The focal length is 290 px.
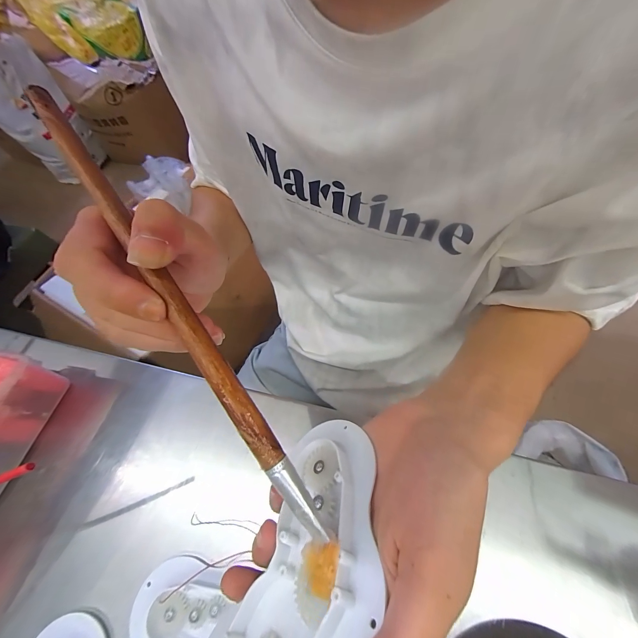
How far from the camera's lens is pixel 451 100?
0.146 metres

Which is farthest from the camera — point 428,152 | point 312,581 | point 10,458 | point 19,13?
point 19,13

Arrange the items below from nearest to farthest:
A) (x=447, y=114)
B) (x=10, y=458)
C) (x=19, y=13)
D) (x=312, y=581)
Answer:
1. (x=312, y=581)
2. (x=447, y=114)
3. (x=10, y=458)
4. (x=19, y=13)

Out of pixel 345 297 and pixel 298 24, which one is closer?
pixel 298 24

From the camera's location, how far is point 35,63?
1396mm

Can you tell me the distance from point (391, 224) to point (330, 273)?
5.21 inches

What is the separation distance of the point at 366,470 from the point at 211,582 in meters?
0.175

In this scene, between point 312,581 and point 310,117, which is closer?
point 312,581

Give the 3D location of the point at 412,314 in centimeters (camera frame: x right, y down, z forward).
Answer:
(10.9, -0.6, 33.7)

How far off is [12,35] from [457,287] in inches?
91.13

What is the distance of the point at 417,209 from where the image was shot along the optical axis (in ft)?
0.710

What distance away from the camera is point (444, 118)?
0.153 m

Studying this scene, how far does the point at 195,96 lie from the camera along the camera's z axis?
237 millimetres

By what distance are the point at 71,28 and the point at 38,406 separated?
2330 millimetres

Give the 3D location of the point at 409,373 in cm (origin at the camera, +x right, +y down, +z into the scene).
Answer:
(11.6, 7.0, 37.4)

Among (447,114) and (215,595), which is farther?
(215,595)

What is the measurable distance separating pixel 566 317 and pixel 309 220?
0.245m

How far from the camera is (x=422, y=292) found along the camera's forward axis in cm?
31.2

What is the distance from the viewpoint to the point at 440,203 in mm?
204

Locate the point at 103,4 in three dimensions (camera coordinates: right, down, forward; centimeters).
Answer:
(-124.9, -182.5, 168.4)

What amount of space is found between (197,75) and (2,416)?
0.335m

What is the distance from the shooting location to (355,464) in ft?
0.538

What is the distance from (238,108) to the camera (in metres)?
0.228
